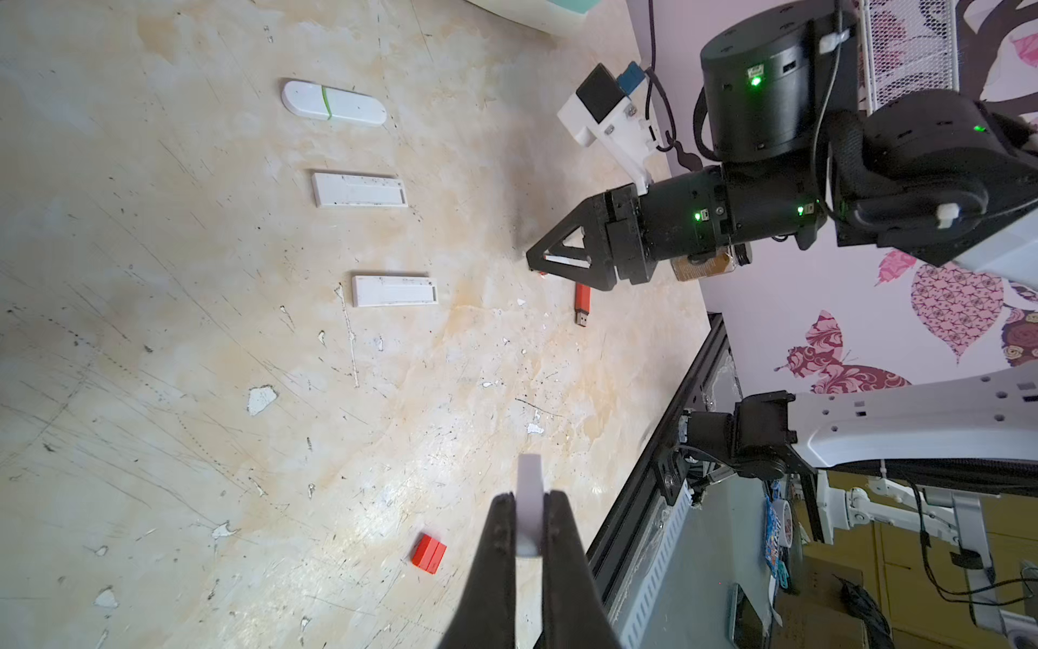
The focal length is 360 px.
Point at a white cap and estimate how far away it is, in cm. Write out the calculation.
Location: (530, 477)
Opposite edges: (529, 453), (529, 558)
Size in pixels = 558 - 453 = 105 px
Physical size ≈ 2.6 cm
Distance = focal length * physical size / size in pixels = 360 * 2.6 / 105 = 8.9 cm
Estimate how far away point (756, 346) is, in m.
0.73
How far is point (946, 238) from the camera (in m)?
0.20
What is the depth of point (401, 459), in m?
0.23
